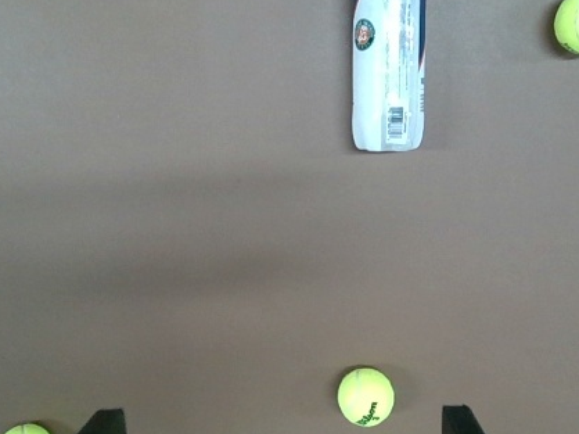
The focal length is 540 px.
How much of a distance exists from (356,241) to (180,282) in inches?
8.68

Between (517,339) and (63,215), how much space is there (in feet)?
1.887

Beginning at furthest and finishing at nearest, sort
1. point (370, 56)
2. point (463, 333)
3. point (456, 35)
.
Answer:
point (463, 333) → point (456, 35) → point (370, 56)

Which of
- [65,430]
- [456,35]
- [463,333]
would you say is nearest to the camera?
[456,35]

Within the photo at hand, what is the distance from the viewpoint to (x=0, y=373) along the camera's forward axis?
71.6 centimetres

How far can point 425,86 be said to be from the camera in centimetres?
58.8

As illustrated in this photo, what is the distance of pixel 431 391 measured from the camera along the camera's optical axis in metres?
0.676

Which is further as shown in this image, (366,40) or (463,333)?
(463,333)

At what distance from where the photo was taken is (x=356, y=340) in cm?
66.6

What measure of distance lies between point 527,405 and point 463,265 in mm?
212

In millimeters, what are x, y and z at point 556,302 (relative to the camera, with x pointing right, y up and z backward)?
(326, -105, -634)

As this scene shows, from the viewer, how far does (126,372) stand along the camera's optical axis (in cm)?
70.1

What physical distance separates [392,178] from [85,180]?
0.360m

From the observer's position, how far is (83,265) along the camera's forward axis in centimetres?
67.0

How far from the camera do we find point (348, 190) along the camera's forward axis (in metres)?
0.622

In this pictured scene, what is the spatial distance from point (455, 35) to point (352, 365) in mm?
411

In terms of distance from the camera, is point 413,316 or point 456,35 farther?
point 413,316

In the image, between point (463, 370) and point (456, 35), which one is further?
point (463, 370)

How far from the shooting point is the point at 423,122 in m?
0.552

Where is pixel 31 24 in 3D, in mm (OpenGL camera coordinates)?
(-284, 212, -605)

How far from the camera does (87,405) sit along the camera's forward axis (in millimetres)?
718

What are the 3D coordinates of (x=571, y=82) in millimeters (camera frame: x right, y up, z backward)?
(312, 149, -573)

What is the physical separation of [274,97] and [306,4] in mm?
105
